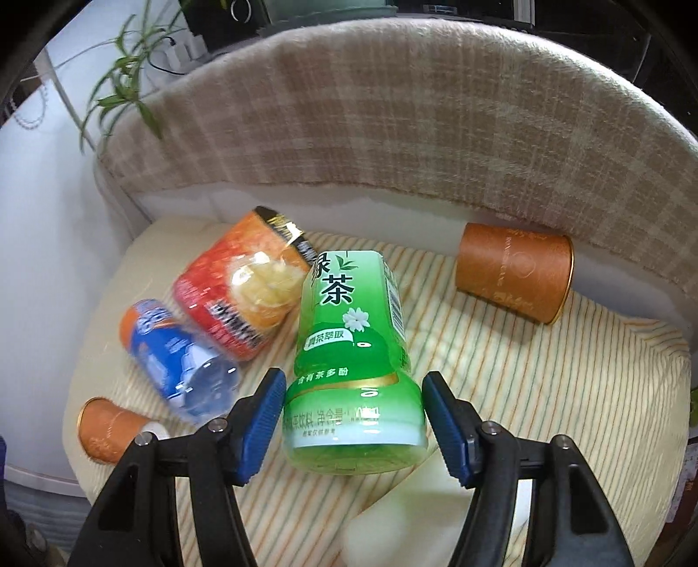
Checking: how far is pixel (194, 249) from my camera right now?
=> The depth is 30.1 cm.
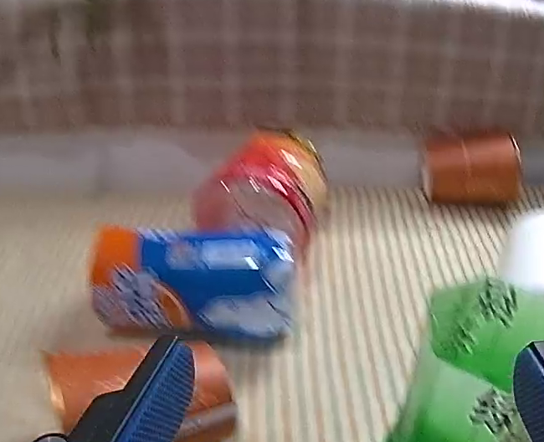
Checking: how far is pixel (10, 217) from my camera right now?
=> The depth is 44.3 cm.
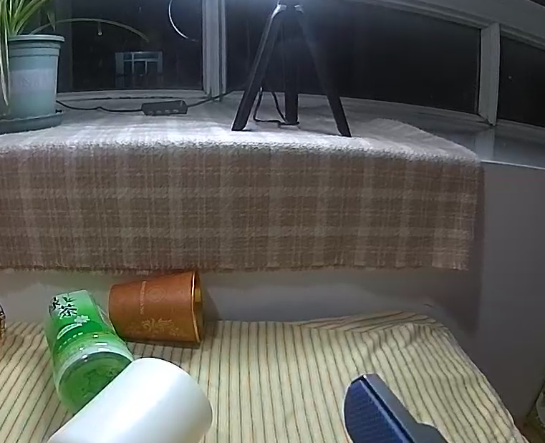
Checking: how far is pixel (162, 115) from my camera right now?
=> The depth is 58.7 cm.
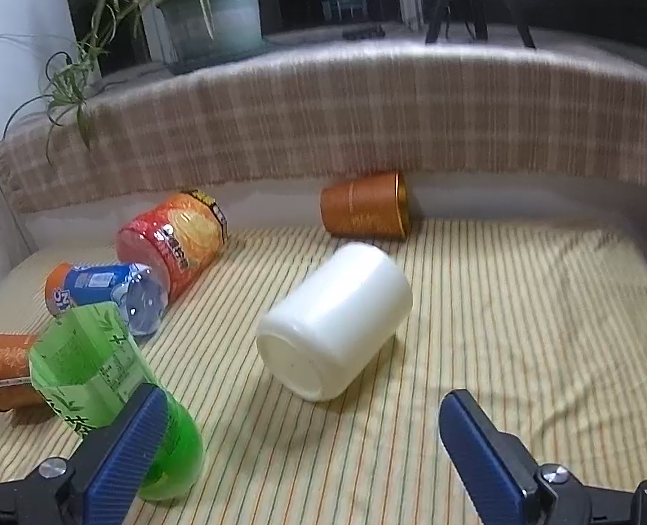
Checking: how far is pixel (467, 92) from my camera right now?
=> The depth is 35.8 cm.
